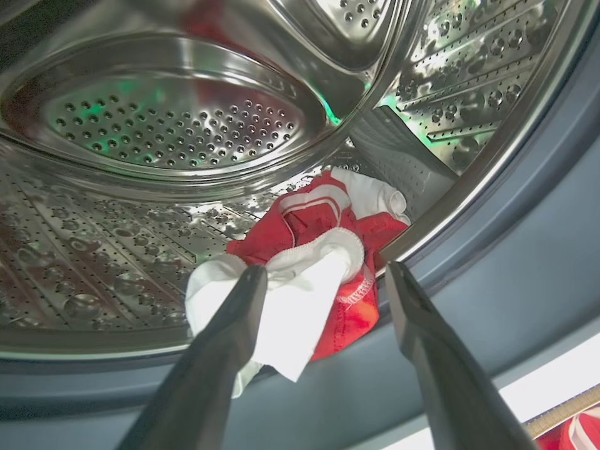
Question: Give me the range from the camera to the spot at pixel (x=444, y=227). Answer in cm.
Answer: around 18.2 cm

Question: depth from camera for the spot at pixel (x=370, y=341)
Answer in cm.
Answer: around 18.9 cm

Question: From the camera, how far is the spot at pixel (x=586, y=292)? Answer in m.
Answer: around 0.112 m

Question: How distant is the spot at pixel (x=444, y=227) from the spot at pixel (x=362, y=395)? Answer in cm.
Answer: around 11.2 cm

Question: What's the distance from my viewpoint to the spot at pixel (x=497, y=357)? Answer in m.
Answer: around 0.139 m

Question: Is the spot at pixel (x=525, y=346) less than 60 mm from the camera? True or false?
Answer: false

